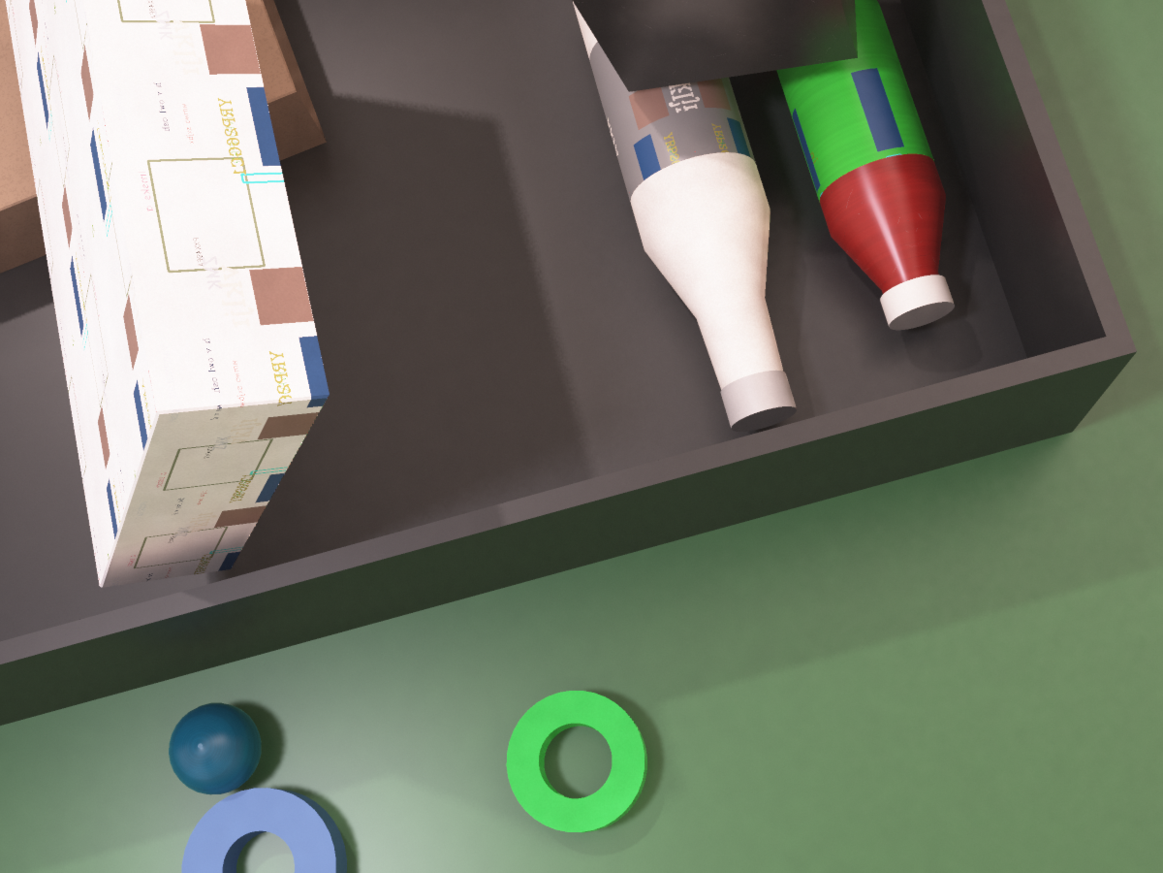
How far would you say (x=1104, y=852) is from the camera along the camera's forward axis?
657 mm

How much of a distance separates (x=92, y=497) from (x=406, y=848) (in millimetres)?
207

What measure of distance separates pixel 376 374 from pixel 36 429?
16.8cm

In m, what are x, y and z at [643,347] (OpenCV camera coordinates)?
(0.029, -0.042, 0.731)

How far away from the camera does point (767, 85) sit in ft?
2.486

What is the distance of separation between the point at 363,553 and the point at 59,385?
242mm

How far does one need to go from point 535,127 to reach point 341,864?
1.177 feet

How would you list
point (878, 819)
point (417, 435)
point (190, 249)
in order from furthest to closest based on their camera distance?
point (417, 435)
point (878, 819)
point (190, 249)

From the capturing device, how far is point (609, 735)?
2.202ft

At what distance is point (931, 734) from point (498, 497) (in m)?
0.220

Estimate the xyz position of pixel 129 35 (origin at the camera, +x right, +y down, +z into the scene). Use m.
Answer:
(-0.150, -0.133, 0.518)

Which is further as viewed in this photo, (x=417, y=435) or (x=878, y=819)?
(x=417, y=435)

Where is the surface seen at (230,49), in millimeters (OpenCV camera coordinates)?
(-120, -132, 530)

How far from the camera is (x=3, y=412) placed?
75.5 centimetres

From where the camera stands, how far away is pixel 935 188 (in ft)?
2.259

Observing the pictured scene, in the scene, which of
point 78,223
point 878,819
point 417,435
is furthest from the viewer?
point 417,435

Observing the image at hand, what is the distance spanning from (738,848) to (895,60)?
35.9 cm

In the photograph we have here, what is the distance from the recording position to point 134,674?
2.250 feet

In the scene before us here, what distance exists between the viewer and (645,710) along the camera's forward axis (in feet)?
2.268

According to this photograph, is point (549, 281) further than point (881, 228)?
Yes

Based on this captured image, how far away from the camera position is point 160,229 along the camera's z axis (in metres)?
0.496

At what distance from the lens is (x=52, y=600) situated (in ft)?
2.391

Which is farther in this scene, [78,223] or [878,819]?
[878,819]
